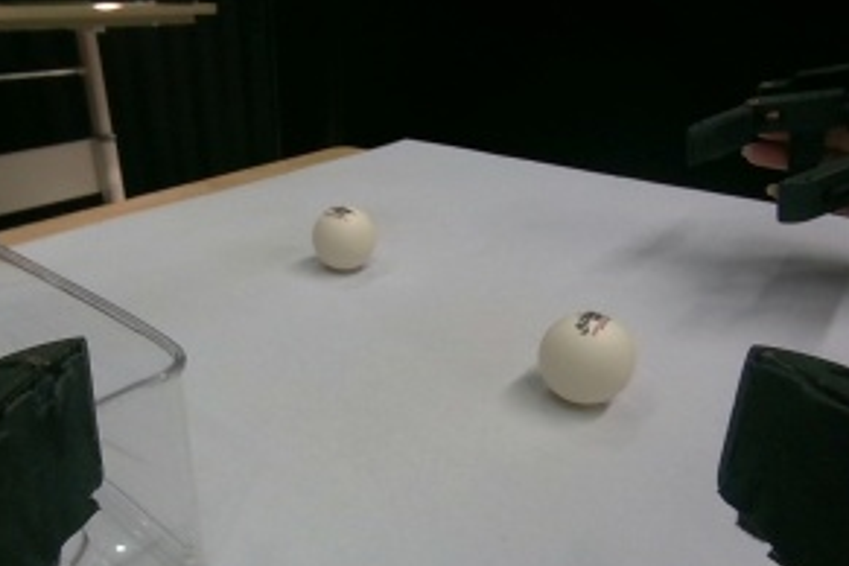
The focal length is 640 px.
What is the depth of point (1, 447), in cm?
7.0
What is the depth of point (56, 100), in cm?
154.8
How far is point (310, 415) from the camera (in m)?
0.271
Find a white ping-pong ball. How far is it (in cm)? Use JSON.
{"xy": [587, 351], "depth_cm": 25.9}
